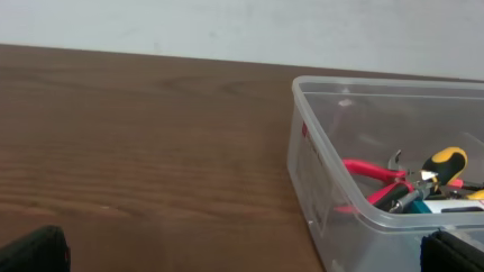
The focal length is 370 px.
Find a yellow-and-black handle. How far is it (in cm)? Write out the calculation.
Location: (447, 163)
Edges: (437, 152), (457, 177)
Size in the image = √((457 - 437)² + (177 - 152)²) = 32 px
Physical size ≈ 2.9 cm
Distance = focal length × physical size / size in the image = 370 × 2.9 / 32 = 33.5 cm
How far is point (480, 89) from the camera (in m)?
0.407
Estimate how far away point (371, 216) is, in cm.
21.2
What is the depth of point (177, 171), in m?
0.366
